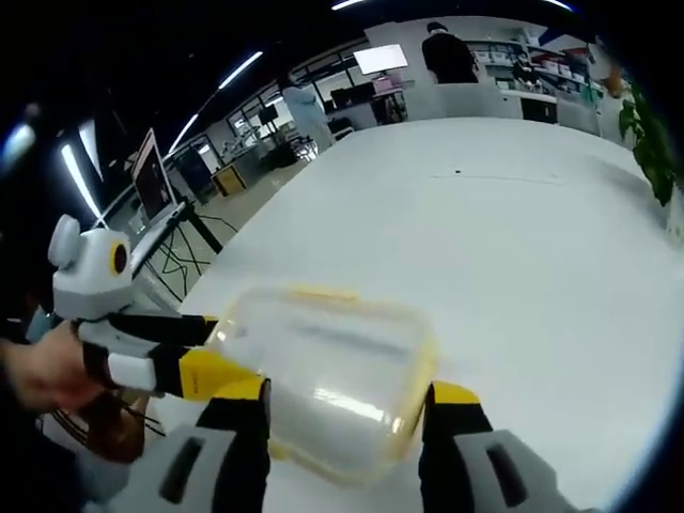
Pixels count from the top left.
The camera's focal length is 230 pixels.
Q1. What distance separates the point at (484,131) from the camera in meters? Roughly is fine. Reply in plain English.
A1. The camera depth at the point at (484,131) is 0.48 metres.

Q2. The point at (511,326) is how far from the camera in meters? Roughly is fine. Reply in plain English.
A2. Seen from the camera, the point at (511,326) lies at a depth of 0.15 metres.

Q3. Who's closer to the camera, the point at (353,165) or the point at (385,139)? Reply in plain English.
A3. Looking at the point at (353,165) and the point at (385,139), the camera sits closer to the point at (353,165).

